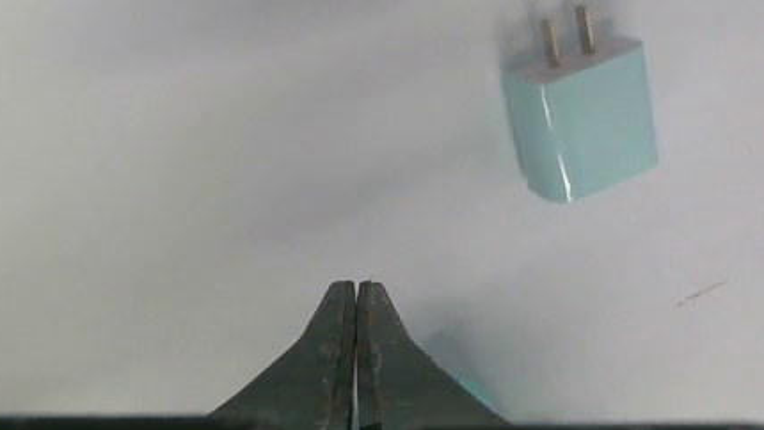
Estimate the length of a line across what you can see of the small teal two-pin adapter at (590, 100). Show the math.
True span ≈ 4.2 cm
Endpoints: (511, 116), (647, 89)
Apparent span = √((647 - 511)² + (116 - 89)²) = 139 px
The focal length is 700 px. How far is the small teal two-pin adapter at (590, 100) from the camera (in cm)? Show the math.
Depth = focal length × true span / apparent span = 700 × 4.2 / 139 = 21.2 cm
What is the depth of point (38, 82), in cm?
19.1
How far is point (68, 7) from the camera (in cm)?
18.6
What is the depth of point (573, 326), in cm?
27.5
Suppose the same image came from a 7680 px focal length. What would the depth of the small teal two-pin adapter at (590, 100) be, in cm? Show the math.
Depth = focal length × true span / apparent span = 7680 × 4.2 / 139 = 232.1 cm
